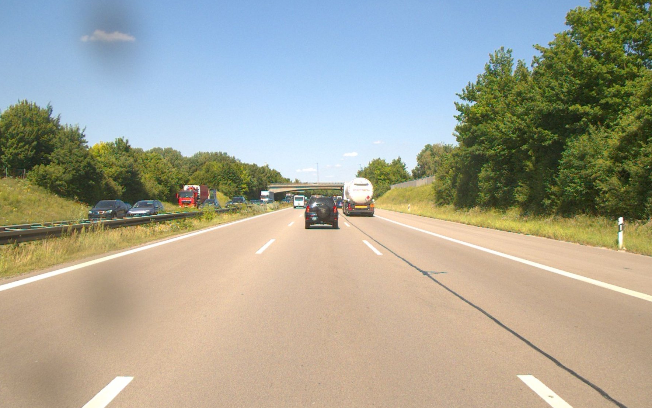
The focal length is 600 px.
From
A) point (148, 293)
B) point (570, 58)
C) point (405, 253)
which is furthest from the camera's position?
point (570, 58)

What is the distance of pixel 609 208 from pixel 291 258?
1947 cm

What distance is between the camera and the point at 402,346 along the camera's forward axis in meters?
6.26

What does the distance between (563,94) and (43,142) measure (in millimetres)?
64768

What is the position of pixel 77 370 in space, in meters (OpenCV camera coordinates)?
(-2.22, 1.41, 5.34)

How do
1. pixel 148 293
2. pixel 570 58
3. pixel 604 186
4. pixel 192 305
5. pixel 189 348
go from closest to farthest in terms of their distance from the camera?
pixel 189 348, pixel 192 305, pixel 148 293, pixel 604 186, pixel 570 58

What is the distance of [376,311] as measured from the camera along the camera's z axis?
831cm

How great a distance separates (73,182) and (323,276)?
71911 mm

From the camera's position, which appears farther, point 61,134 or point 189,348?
point 61,134

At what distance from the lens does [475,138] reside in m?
54.9

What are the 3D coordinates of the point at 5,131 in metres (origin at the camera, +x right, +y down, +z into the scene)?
(-37.88, -8.19, 70.26)

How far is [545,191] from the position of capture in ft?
117

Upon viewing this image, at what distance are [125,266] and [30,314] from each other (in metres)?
5.62

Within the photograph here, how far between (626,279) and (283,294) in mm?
6946

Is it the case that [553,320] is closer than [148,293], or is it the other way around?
[553,320]

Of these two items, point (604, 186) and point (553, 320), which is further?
point (604, 186)

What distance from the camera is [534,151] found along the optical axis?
39655mm

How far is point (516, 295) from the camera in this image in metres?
9.77

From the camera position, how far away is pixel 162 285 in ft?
34.7

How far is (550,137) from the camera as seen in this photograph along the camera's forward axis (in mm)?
33884

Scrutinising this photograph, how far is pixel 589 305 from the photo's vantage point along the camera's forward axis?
890 cm

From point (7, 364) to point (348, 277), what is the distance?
706cm

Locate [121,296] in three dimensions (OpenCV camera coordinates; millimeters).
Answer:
(-3232, 1395, 9404)
